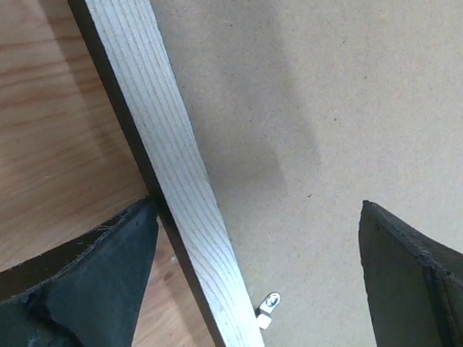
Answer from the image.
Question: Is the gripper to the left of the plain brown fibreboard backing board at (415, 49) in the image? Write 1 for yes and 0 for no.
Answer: 1

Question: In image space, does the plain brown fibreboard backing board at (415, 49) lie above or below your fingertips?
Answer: above

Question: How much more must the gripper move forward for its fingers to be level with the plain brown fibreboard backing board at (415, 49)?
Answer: 8 centimeters

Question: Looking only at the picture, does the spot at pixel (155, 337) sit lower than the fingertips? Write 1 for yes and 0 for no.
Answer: 1

